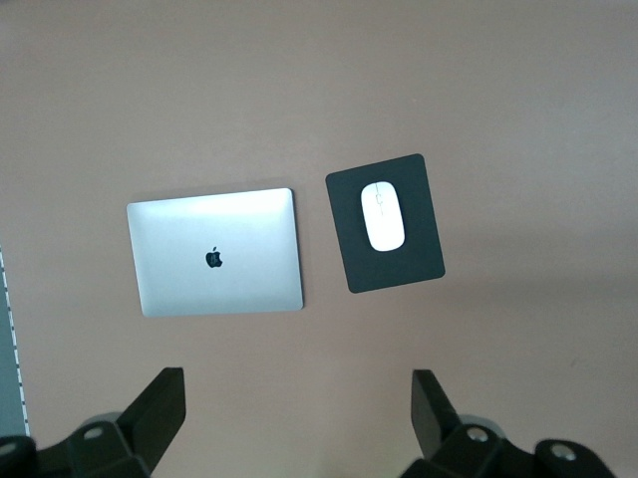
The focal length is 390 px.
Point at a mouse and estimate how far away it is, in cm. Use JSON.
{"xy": [384, 215], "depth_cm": 62.0}
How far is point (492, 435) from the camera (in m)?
0.103
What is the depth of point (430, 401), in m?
0.124
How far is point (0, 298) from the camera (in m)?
0.752
